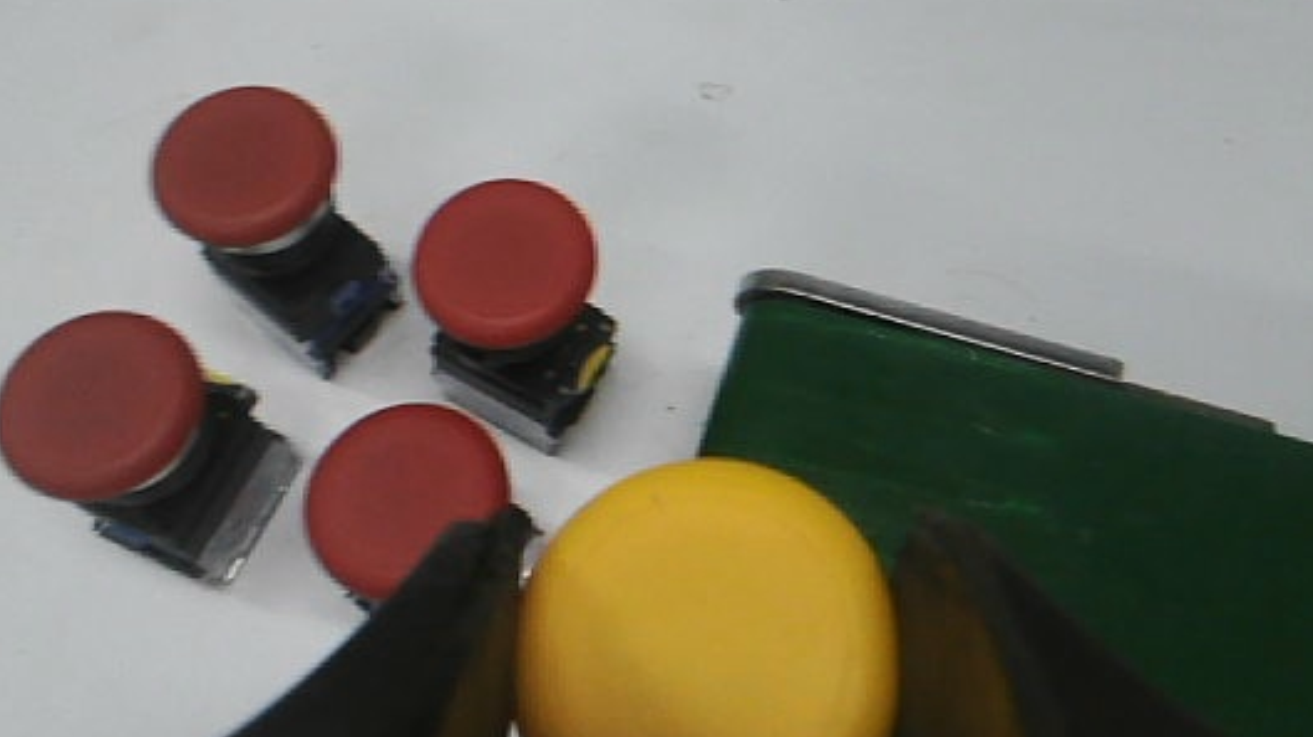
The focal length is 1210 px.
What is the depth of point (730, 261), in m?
0.34
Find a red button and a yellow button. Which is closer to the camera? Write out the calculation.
Red button: at (103, 403), depth ≈ 23.5 cm
Yellow button: at (703, 663), depth ≈ 11.3 cm
Compare the depths: 11.3 < 23.5
Answer: yellow button
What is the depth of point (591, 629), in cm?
11.5
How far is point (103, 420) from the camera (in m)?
0.23
